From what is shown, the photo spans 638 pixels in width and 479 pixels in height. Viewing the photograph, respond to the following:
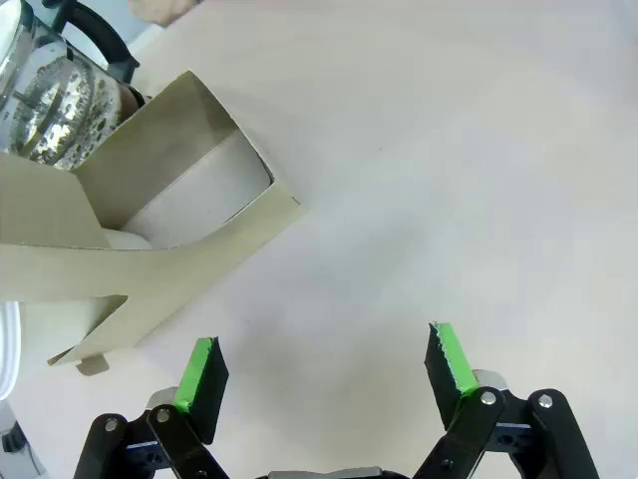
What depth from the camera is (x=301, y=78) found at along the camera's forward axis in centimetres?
25.9

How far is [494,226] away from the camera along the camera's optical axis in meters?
0.23

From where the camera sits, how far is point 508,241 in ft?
0.75

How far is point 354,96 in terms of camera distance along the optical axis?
252 mm

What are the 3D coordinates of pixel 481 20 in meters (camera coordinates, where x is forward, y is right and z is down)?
(0.243, 0.138, -0.190)

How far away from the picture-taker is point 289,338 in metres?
0.24

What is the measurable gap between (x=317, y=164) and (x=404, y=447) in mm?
212

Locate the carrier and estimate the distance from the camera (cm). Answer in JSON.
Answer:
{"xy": [170, 200], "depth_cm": 26.4}

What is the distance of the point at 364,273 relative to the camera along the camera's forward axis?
0.787 ft

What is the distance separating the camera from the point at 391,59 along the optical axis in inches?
9.85

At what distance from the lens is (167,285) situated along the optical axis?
7.90 inches

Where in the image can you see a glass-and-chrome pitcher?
(51,91)

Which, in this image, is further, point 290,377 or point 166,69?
point 166,69

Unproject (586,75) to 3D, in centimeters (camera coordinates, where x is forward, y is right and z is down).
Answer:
(22.6, 23.2, -14.7)

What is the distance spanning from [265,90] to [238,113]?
1.09 inches

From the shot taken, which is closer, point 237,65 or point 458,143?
point 458,143

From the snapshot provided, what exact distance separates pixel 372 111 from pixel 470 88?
7.9 cm

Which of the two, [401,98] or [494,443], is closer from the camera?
[494,443]

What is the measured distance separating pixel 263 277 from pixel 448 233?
0.13 metres
